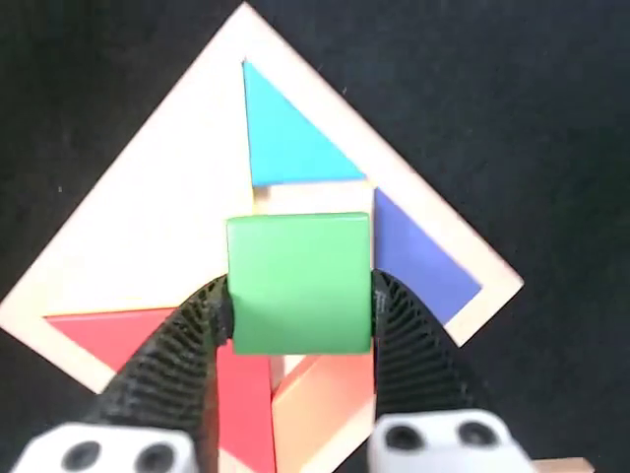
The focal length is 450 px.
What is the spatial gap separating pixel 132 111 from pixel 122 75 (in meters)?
0.010

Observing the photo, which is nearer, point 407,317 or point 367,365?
point 407,317

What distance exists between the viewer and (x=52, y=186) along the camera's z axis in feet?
0.445

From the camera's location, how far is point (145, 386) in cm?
8.8

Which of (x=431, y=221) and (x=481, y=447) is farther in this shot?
(x=431, y=221)

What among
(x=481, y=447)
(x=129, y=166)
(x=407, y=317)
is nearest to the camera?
(x=481, y=447)

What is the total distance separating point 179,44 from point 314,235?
6.8 cm

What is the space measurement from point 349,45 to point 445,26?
0.098 feet

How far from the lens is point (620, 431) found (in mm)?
176

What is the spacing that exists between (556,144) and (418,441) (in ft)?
0.376

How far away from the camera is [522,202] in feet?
0.495

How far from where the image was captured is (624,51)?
0.469 feet

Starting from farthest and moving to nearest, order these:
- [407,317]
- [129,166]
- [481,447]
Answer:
[129,166] > [407,317] > [481,447]

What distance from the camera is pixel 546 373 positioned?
0.167 m

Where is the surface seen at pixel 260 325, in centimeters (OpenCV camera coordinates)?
(-1.3, 2.6, 12.2)

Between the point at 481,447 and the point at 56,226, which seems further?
the point at 56,226

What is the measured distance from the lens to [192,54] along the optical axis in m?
0.131

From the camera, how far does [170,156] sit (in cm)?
13.4

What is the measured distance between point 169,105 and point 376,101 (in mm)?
62

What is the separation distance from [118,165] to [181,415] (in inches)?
3.20

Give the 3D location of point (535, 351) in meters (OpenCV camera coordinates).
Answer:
(0.083, 0.044, 0.164)

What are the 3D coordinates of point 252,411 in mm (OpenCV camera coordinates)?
(-19, 62, 152)

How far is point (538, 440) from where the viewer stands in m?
0.173
